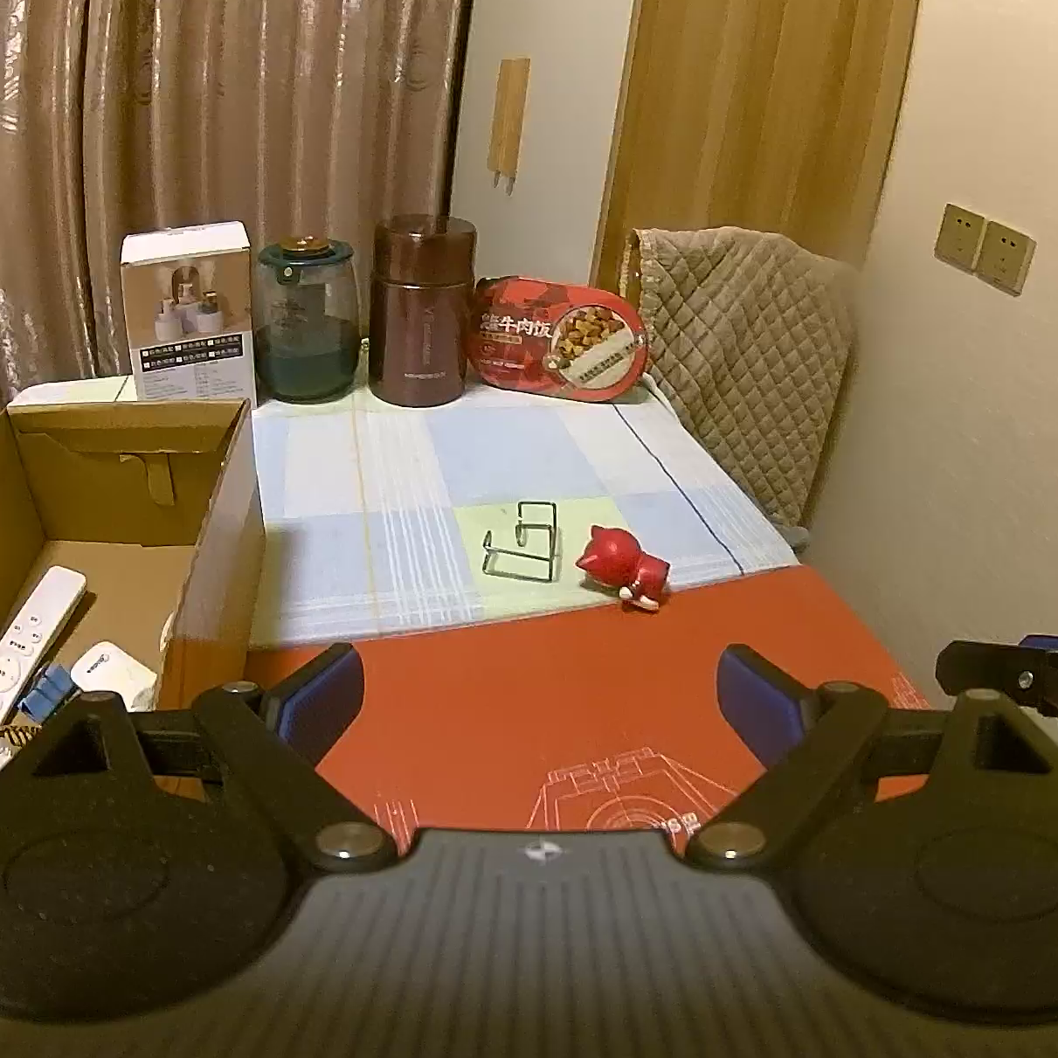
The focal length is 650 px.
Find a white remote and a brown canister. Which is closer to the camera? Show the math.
White remote: at (24, 631), depth ~ 34.0 cm
Brown canister: at (422, 325), depth ~ 65.4 cm
Depths: 34.0 < 65.4
Closer to the camera: white remote
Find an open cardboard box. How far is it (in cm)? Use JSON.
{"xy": [219, 500], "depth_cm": 33.1}
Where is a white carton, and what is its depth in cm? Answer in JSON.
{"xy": [190, 325], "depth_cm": 56.1}
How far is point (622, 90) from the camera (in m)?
0.692
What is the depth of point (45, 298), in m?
1.206
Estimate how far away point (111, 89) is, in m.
0.955
